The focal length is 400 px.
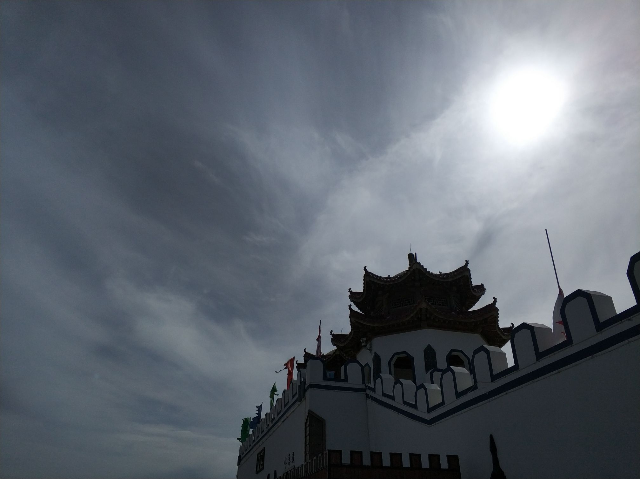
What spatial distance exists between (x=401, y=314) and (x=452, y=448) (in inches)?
430

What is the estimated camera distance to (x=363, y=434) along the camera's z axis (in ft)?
52.5

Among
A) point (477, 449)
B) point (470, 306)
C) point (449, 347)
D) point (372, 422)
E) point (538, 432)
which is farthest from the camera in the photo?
point (470, 306)

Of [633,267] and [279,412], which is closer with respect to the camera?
[633,267]

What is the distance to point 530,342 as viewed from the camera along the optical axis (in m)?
8.80

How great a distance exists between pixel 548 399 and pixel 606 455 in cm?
145

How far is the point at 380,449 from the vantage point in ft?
49.6

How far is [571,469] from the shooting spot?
7273 mm

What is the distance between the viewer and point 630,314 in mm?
6602

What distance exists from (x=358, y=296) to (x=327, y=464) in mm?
16581

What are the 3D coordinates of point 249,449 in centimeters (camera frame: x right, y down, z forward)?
(-497, 1475, 2839)

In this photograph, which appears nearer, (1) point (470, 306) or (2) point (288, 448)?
(2) point (288, 448)

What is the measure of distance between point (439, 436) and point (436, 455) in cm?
230

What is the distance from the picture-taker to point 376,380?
53.9ft

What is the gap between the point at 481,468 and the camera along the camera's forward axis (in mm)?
9695

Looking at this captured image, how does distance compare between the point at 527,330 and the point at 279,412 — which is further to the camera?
the point at 279,412

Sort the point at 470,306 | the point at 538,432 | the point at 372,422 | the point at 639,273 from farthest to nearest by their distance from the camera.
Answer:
the point at 470,306 > the point at 372,422 > the point at 538,432 > the point at 639,273

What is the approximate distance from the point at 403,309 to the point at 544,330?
13756mm

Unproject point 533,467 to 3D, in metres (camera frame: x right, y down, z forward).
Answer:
(4.28, 4.56, 8.09)

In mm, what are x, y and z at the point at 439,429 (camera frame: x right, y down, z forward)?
(3535, 5615, 11906)

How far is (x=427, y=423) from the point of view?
12.7 metres

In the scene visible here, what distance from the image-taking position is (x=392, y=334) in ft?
68.4

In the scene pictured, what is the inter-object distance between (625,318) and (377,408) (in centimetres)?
1088
